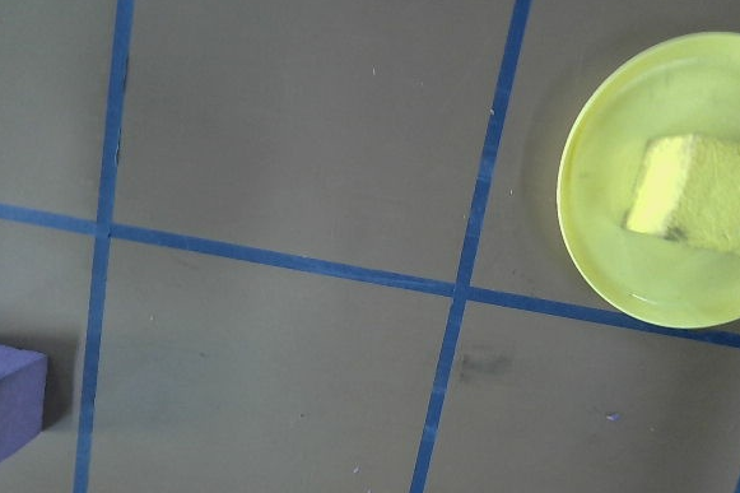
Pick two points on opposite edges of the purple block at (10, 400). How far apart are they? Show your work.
Actual span ≈ 7.1 cm
Edge pixels: (10, 348), (10, 454)
Span in pixels = 454 - 348 = 106 px
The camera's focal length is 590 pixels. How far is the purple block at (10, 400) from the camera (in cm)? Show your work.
Depth = focal length * actual span / span in pixels = 590 * 7.1 / 106 = 39.5 cm
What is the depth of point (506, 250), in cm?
40.2
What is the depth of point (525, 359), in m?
0.42
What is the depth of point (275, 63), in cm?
37.5
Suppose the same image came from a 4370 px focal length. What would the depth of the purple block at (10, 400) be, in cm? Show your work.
Depth = focal length * actual span / span in pixels = 4370 * 7.1 / 106 = 292.7 cm
